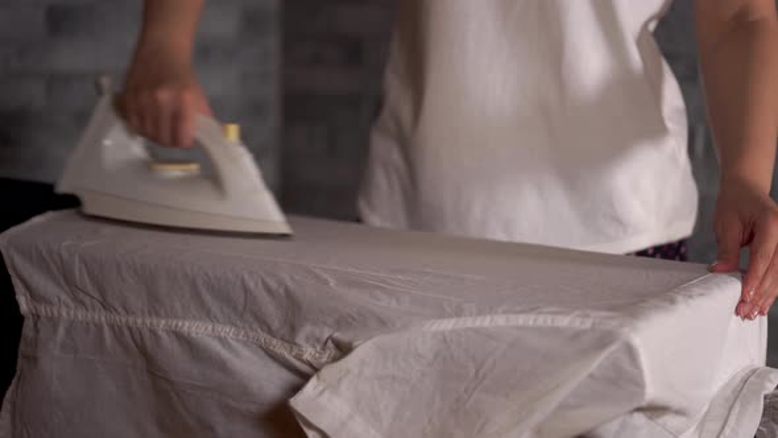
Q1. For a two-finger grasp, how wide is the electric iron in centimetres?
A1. 13 centimeters

